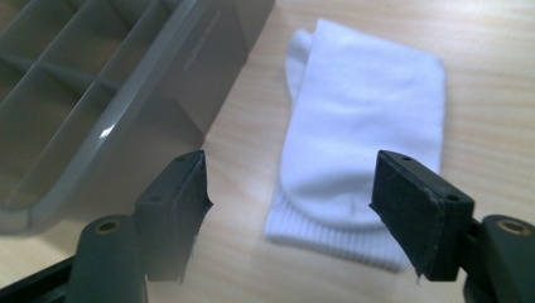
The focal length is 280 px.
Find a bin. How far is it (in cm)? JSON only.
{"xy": [95, 95], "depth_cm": 16.5}
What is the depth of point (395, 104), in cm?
15.8
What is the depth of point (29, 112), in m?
0.186
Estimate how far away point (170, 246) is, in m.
0.069
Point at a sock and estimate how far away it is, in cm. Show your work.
Pixel: (360, 126)
Edges: (287, 136), (441, 156)
Size in the image = √((441 − 287)² + (156 − 136)²) = 155 px
Real size ≈ 8.4 cm
Distance from the camera = focal length × real size ÷ size in the image = 280 × 8.4 ÷ 155 = 15.2 cm
